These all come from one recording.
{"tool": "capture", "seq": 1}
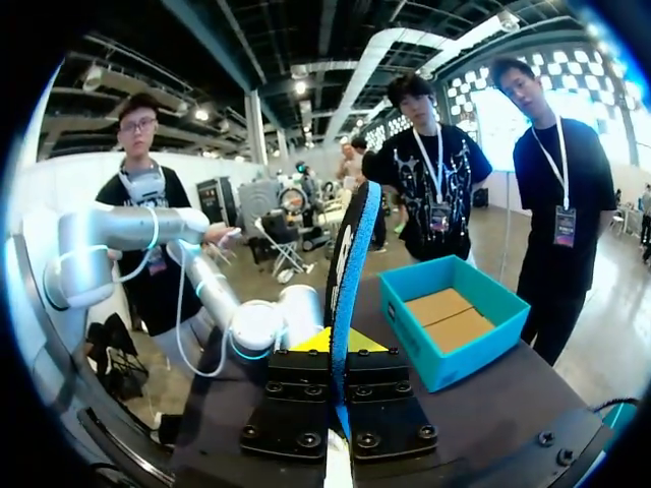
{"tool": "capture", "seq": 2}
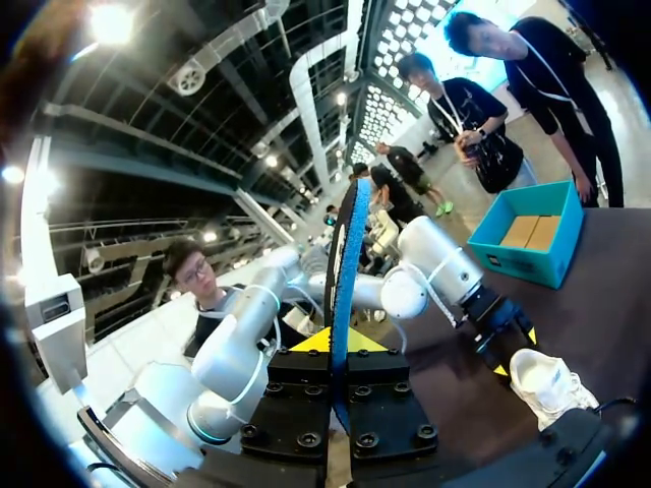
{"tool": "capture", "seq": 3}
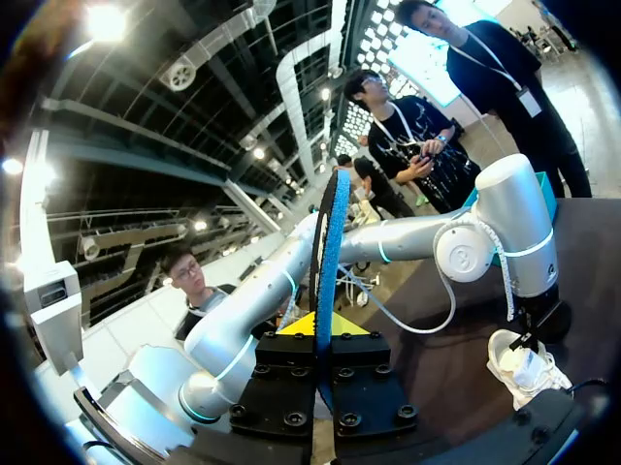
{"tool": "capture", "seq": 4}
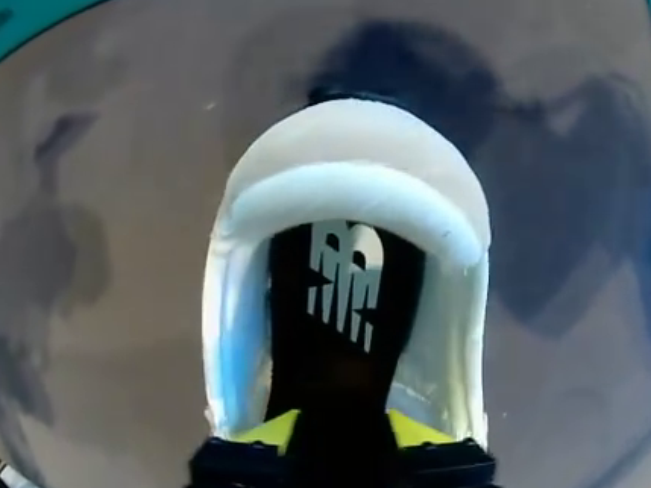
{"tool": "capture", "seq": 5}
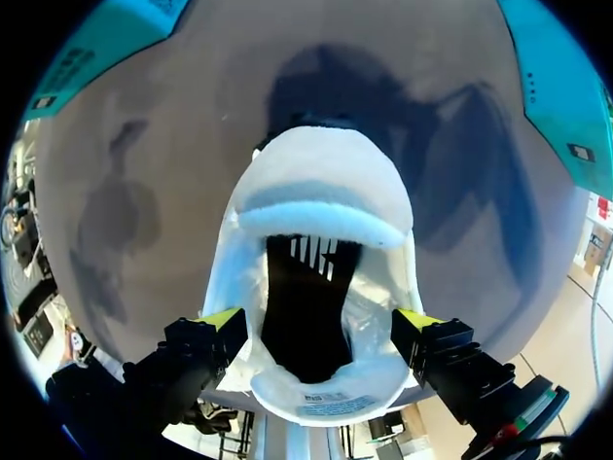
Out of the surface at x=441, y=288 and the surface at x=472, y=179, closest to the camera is the surface at x=472, y=179.
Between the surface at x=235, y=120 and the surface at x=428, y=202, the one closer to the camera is the surface at x=235, y=120.
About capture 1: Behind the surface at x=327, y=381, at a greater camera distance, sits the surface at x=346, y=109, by 19 ft.
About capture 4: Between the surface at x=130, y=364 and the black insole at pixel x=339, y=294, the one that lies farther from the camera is the surface at x=130, y=364.
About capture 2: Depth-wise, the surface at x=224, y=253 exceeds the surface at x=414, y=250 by 19 ft.
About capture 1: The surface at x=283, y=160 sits 21 ft from the camera.
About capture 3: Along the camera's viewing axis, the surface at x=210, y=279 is 14 ft out.
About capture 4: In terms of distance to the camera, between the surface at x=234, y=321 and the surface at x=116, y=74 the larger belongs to the surface at x=116, y=74.
